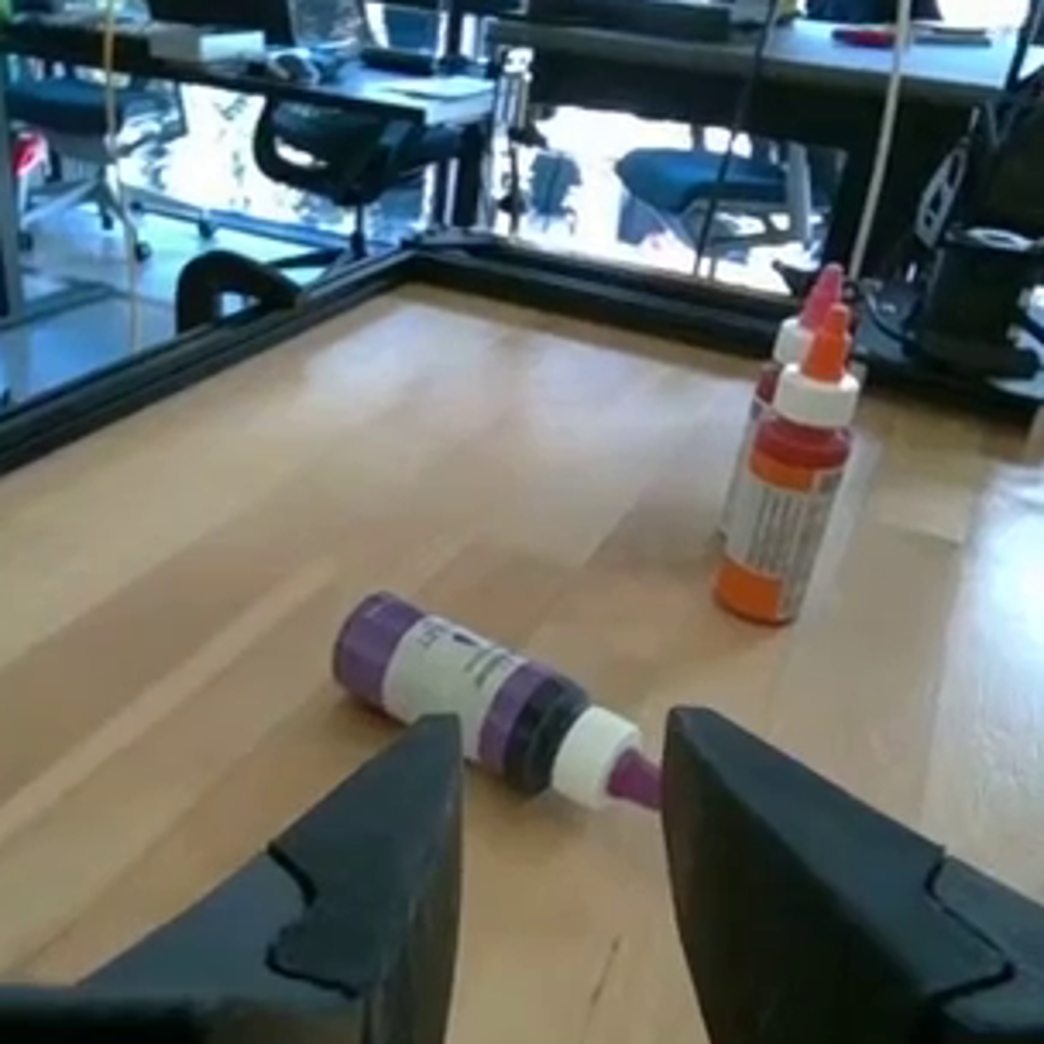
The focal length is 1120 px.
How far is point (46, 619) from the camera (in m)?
0.392
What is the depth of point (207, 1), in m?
2.249
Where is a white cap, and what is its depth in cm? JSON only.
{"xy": [606, 736], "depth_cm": 31.6}
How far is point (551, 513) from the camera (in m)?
0.498
